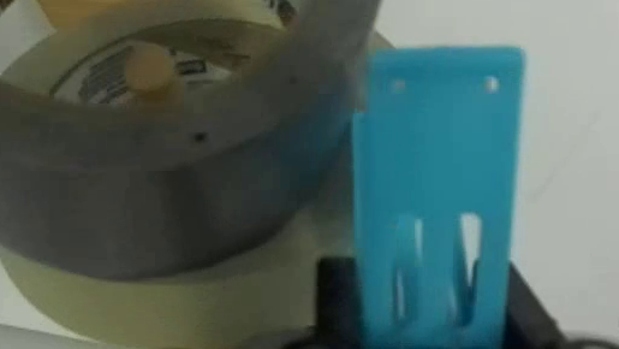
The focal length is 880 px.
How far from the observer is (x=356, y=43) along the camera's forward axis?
0.15 meters

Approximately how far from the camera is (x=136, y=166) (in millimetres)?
137

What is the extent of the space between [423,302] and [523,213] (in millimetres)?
407

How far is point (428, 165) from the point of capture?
139mm

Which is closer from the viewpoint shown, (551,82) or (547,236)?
(551,82)

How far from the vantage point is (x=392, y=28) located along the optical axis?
0.44m

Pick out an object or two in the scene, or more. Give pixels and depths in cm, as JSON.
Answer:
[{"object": "blue peg", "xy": [440, 175], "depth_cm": 13.9}]

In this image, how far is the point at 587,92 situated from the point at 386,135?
0.37 metres

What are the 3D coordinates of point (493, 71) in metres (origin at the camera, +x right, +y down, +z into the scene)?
(0.027, -0.015, 0.135)

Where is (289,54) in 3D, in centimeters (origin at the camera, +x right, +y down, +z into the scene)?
(-0.4, -2.0, 14.6)

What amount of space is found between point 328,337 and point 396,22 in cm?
32.9

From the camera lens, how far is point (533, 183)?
523 mm

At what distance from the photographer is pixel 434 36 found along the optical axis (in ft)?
1.48

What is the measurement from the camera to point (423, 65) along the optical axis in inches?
5.30

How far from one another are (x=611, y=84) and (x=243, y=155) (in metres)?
0.38

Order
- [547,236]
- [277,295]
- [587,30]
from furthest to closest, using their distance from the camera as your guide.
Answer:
[547,236] > [587,30] > [277,295]

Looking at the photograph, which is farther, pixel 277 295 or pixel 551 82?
pixel 551 82

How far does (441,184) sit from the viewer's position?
140 mm
